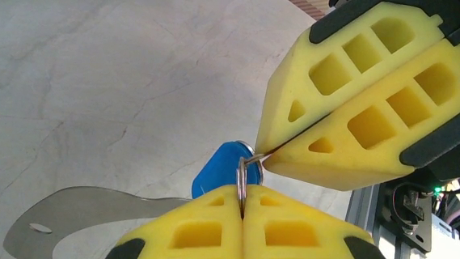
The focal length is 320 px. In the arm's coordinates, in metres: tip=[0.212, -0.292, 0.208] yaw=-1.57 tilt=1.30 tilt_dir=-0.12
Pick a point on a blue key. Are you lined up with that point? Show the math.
Blue key: pixel (227, 151)
Spot straight below the gripper: below the image
Offset right in the image ≈ -0.001 m
Offset up in the image ≈ 0.027 m
Image right, in the arm's axes = (cos(yaw), sin(yaw)) = (cos(-1.57), sin(-1.57)) = (0.001, -1.000)
Image up, in the arm's axes = (-sin(yaw), cos(yaw)) = (1.000, 0.001)
Move = offset right × image right + offset up × image up = -0.001 × (0.001, -1.000) + 0.027 × (1.000, 0.001) = (0.027, 0.001) m
Target = tip + move = (0.212, -0.292) + (0.027, 0.001) = (0.239, -0.291) m
Distance to move = √(0.027² + 0.001²) = 0.027 m
Lined up (within 0.02 m)? 0.027 ≥ 0.02, so no
